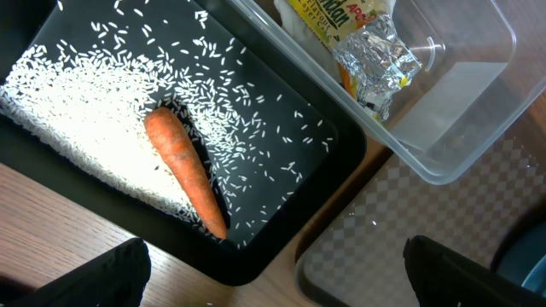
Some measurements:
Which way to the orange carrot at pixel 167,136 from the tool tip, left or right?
The orange carrot at pixel 167,136? left.
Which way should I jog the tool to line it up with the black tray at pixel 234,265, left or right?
Left, judging by the image.
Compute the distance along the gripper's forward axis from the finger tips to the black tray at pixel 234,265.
13.3 cm or so.
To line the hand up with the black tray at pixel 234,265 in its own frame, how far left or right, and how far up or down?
Move 4.1 cm to the left and 15.5 cm down.
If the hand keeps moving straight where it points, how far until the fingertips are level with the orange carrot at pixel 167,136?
13.2 cm or so.
